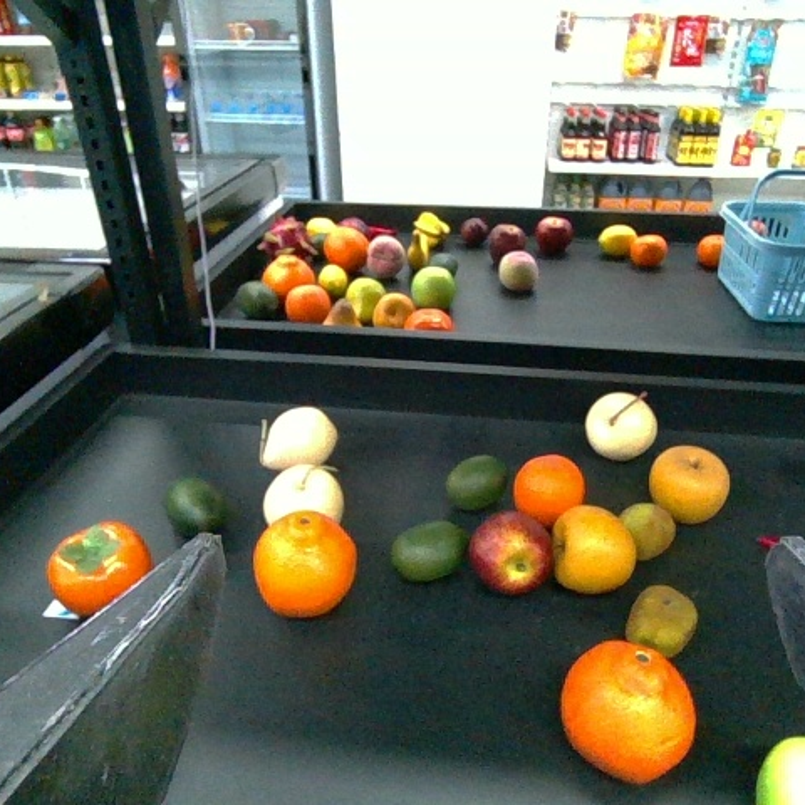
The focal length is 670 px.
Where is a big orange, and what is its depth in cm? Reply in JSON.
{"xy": [629, 710], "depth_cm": 47.8}
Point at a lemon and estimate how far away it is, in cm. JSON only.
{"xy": [619, 240], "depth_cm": 152.3}
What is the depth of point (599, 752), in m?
0.486
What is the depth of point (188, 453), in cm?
87.9
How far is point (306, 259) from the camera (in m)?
1.467
